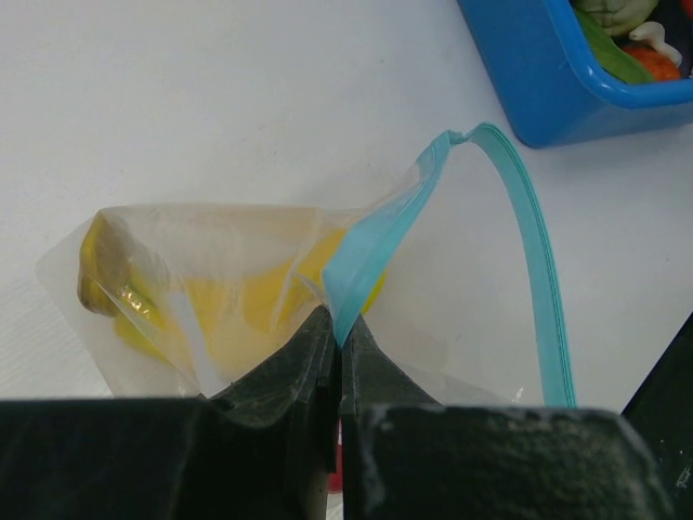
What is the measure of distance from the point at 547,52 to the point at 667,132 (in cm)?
24.5

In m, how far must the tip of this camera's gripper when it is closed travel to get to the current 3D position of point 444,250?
0.267

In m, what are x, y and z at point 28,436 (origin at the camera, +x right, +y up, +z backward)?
(-0.022, -0.012, -0.033)

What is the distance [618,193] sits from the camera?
0.468m

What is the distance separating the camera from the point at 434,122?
44.1 cm

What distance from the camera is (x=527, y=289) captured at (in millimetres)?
408

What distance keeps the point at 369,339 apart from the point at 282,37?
0.390 meters

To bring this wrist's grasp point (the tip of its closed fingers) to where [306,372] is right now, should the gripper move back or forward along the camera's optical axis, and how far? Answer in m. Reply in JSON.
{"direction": "back", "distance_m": 0.055}

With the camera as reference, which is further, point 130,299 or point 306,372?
point 130,299

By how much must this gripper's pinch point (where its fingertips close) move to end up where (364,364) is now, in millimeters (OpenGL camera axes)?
(5, -4, 51)

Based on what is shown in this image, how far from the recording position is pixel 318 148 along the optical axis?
404 mm

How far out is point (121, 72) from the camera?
1.262 feet

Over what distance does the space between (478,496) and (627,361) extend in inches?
17.98

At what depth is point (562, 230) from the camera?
437mm

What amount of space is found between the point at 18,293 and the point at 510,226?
1.274ft

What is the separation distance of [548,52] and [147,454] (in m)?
0.419

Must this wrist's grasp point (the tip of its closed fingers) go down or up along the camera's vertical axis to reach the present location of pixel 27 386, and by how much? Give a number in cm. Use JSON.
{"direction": "down", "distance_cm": 6.3}

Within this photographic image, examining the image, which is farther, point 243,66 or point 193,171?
point 243,66

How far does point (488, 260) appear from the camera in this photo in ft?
1.340

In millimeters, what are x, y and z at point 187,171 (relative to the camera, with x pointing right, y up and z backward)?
(-124, 69, -371)

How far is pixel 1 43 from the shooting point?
36.8 cm

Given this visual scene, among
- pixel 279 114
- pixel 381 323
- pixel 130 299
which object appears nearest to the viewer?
pixel 130 299

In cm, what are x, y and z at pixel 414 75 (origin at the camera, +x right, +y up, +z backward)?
(6.5, 17.8, -45.3)

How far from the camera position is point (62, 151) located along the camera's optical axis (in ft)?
1.160

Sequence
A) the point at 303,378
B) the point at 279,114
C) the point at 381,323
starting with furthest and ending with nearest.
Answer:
the point at 279,114, the point at 381,323, the point at 303,378

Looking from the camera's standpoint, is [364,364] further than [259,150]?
No

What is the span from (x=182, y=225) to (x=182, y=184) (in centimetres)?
4.9
